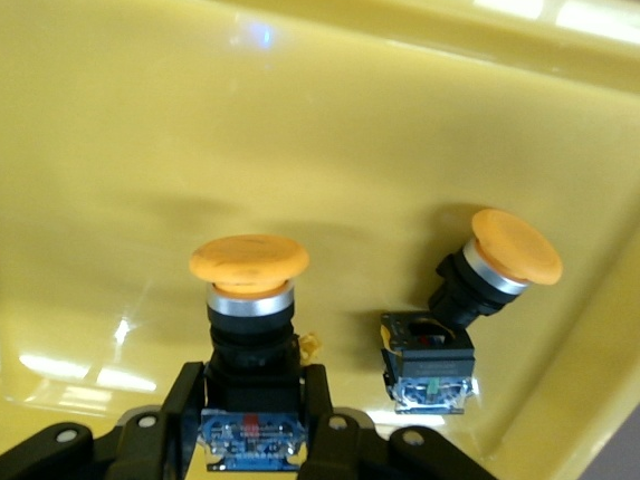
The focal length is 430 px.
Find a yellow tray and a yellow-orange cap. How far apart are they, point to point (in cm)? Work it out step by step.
Yellow tray: at (130, 114), depth ≈ 16.4 cm
Yellow-orange cap: at (512, 247), depth ≈ 16.2 cm
Gap in the image plane ≈ 15.3 cm
Depth gap = 16.4 - 16.2 = 0.2 cm
Straight-line distance = √(gap in the image plane² + depth gap²) = √(15.3² + 0.2²) = 15.3 cm
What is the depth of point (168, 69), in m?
0.157
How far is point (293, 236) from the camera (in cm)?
18.8
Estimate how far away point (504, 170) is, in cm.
17.4
